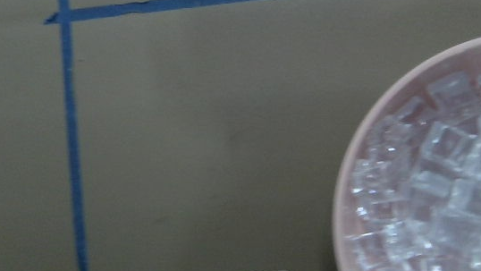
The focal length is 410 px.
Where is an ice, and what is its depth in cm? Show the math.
Location: (472, 196)
Edge pixels: (467, 213), (476, 182)
Size in pixels = sqrt((476 - 467)**2 + (213 - 182)**2) = 32 px
Physical size ~ 1.9 cm
Depth = focal length * physical size / size in pixels = 410 * 1.9 / 32 = 24.3 cm
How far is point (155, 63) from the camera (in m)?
0.332
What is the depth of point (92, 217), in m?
0.338
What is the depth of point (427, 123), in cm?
25.6
